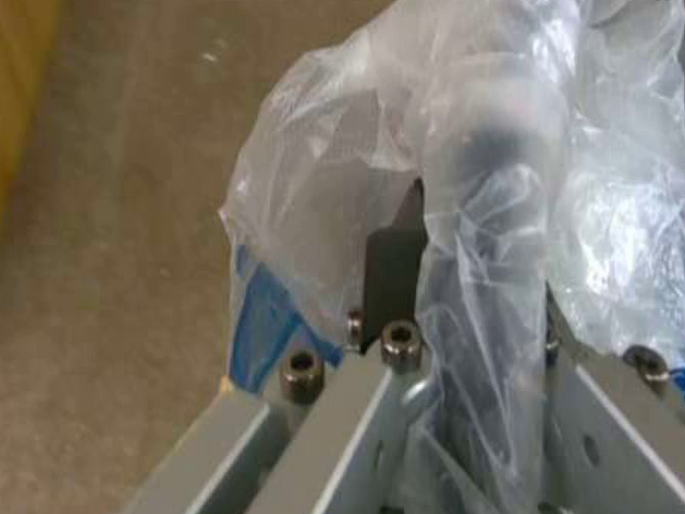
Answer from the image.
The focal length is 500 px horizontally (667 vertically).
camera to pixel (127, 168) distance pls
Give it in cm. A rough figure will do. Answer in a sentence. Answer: Pixel (127, 168) sits 53 cm from the camera.
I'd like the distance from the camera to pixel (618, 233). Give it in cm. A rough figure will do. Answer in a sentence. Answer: Looking through the camera, pixel (618, 233) is about 14 cm away.
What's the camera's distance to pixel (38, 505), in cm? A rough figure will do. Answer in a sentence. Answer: In camera coordinates, pixel (38, 505) has a depth of 41 cm.
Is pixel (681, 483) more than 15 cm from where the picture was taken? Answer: No.
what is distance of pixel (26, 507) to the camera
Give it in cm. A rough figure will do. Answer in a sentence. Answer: The depth at pixel (26, 507) is 41 cm.
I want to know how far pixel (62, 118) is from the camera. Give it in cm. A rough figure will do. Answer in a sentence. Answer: The distance between the camera and pixel (62, 118) comes out to 54 cm.
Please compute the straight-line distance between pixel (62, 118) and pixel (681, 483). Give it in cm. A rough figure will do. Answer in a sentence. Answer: The real-world distance between pixel (62, 118) and pixel (681, 483) is approximately 60 cm.
